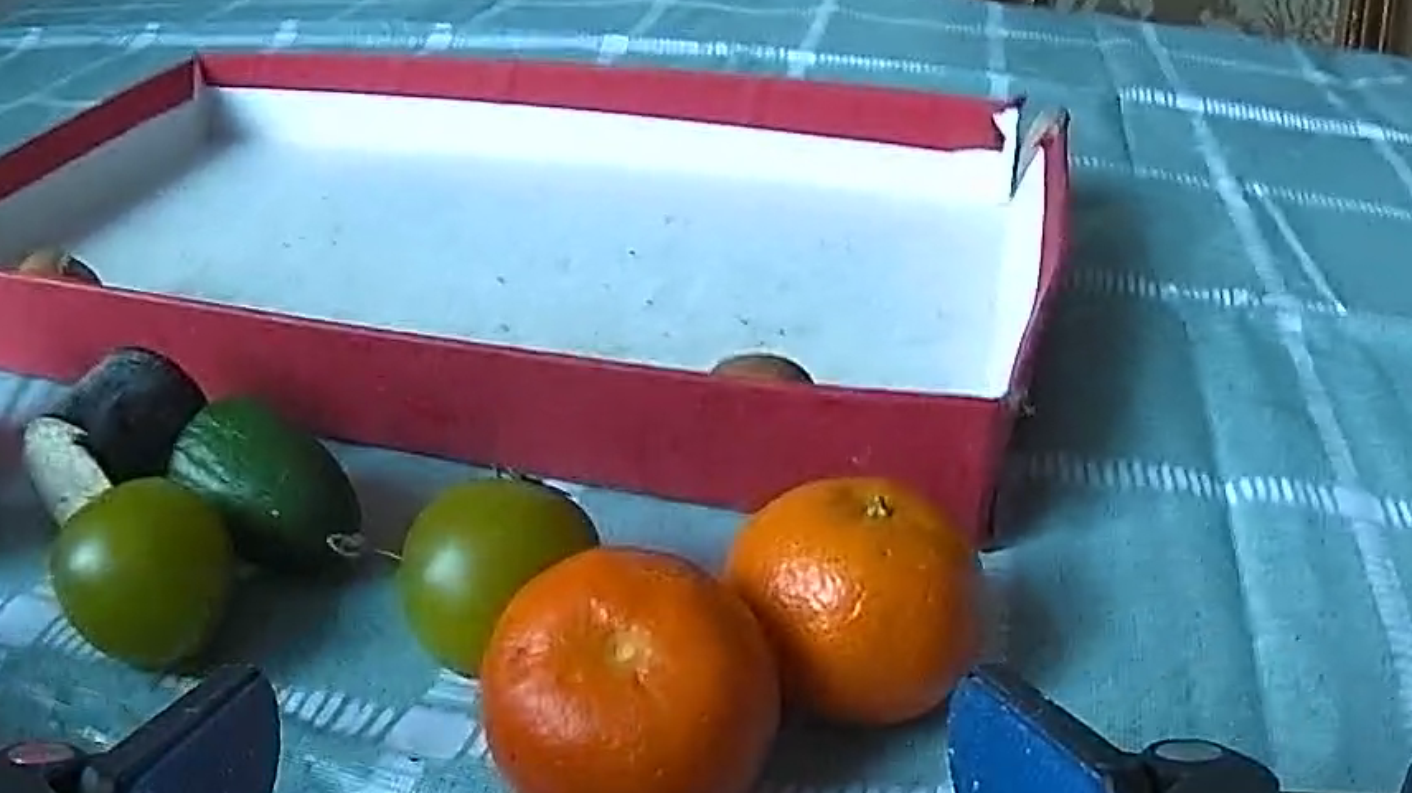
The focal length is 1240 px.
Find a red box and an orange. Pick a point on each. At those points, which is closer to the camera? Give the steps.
Red box: pixel (467, 261), depth ≈ 35.6 cm
Orange: pixel (632, 699), depth ≈ 16.6 cm
Compare the depths: 16.6 < 35.6
Closer: orange
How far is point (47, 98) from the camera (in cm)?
54.1
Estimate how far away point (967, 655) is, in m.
0.19
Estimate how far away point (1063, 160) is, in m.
0.33
